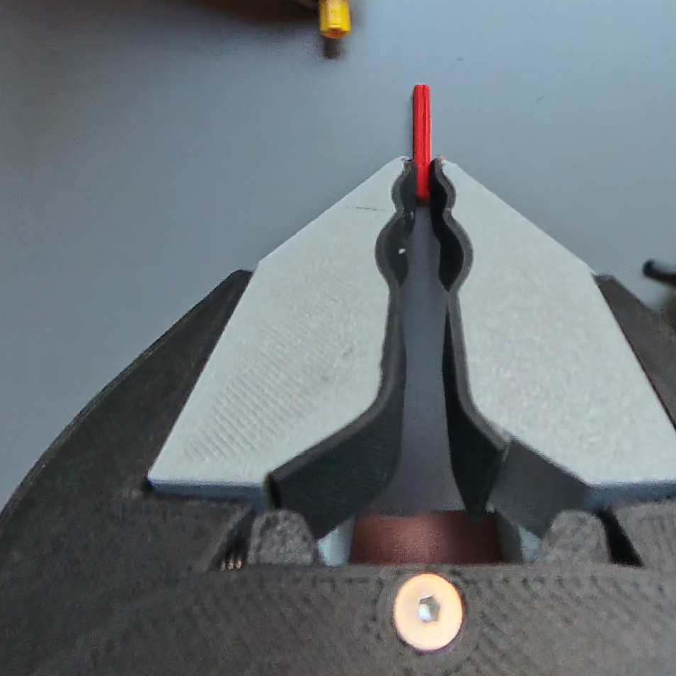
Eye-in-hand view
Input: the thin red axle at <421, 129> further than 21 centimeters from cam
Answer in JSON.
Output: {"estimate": false}
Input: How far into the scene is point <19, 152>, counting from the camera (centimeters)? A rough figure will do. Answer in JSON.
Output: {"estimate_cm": 16}
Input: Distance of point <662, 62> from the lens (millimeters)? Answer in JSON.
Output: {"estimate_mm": 137}
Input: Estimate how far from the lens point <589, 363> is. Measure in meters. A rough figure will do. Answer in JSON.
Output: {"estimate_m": 0.08}
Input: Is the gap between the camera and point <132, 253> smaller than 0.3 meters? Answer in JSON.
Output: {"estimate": true}
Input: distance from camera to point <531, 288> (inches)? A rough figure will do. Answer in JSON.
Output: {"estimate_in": 4}
